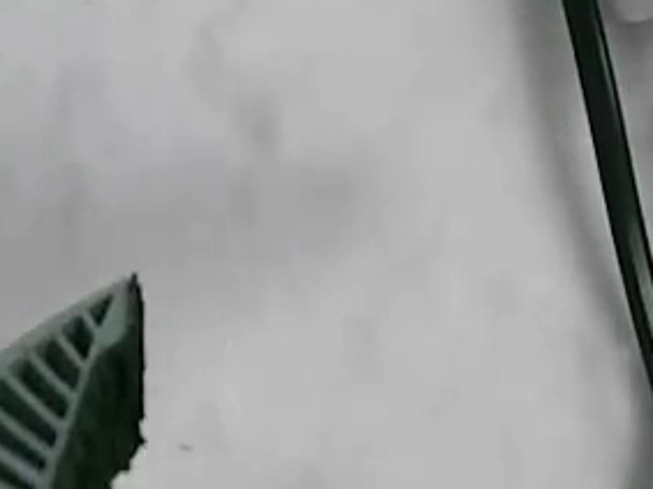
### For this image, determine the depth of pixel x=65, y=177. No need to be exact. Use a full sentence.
Seen from the camera, pixel x=65, y=177 lies at a depth of 16 centimetres.

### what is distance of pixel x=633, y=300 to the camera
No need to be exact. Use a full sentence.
The photo places pixel x=633, y=300 at a depth of 16 centimetres.

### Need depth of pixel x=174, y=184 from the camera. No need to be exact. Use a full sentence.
Seen from the camera, pixel x=174, y=184 lies at a depth of 16 centimetres.

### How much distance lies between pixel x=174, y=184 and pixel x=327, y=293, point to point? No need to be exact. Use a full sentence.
The segment joining pixel x=174, y=184 and pixel x=327, y=293 has a length of 3 centimetres.

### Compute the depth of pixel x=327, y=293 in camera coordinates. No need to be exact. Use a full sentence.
Pixel x=327, y=293 appears at a camera distance of 16 centimetres.

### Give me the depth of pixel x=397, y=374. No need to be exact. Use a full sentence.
In camera coordinates, pixel x=397, y=374 has a depth of 17 centimetres.

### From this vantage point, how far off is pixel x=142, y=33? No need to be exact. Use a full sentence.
Pixel x=142, y=33 lies at roughly 16 centimetres from the camera.

